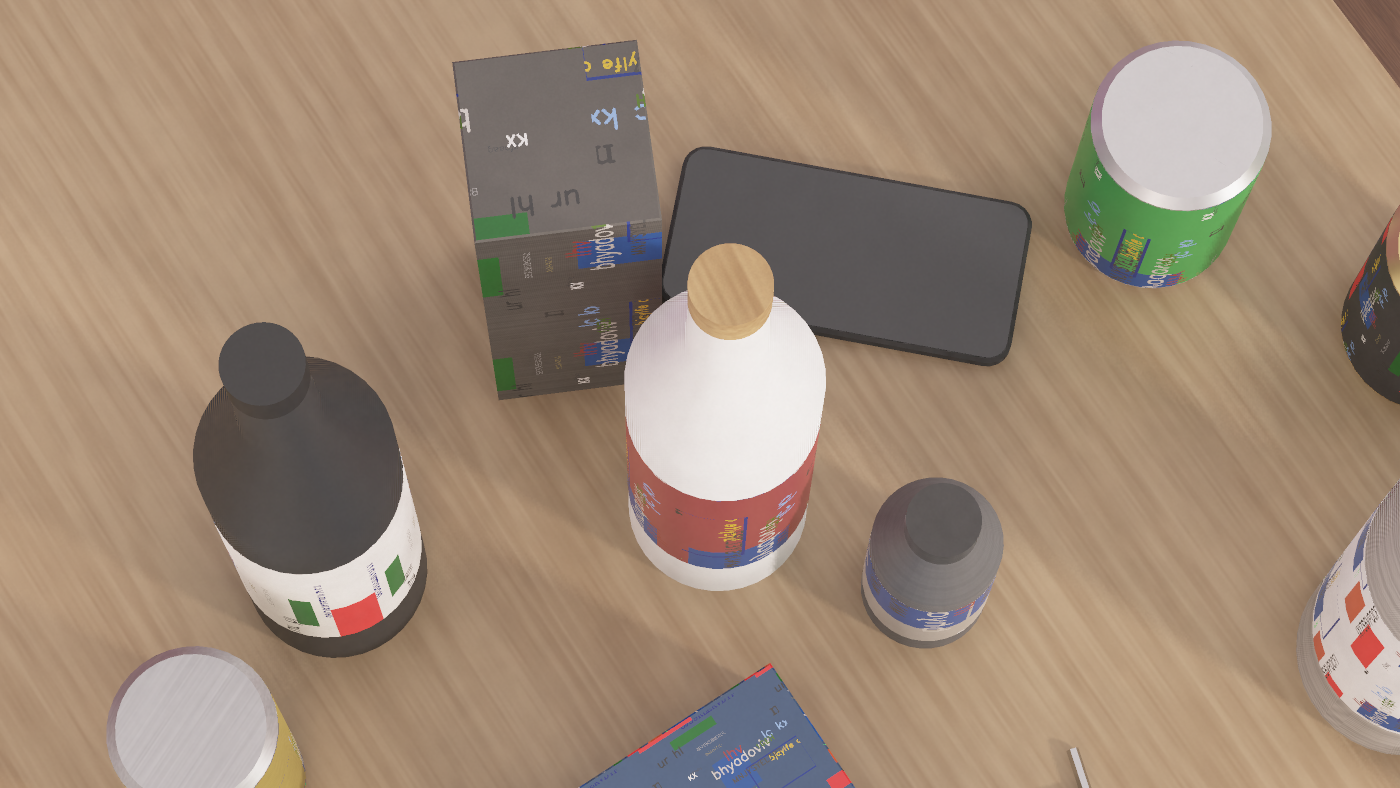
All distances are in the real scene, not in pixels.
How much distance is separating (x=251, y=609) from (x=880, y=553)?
0.274m

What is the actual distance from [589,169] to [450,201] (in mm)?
229

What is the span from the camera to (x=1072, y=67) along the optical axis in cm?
159.5

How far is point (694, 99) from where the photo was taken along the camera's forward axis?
1.589 metres

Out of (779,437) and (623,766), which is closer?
(779,437)

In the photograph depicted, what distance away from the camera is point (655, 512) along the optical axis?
1.441 metres

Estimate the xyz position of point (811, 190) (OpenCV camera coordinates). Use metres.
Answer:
(0.048, -0.088, 1.569)

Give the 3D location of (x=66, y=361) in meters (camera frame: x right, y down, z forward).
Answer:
(-0.272, -0.014, 1.552)

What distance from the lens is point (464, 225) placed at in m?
1.571

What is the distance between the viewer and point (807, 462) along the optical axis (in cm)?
139.9

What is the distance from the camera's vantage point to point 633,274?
1.408 meters

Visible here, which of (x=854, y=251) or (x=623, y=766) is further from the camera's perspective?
(x=854, y=251)

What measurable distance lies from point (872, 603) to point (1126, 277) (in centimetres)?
18.5

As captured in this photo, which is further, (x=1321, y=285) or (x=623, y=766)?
(x=1321, y=285)

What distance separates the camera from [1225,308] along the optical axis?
1564mm

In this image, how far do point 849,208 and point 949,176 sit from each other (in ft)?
0.159

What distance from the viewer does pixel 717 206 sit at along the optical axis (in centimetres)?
156.6
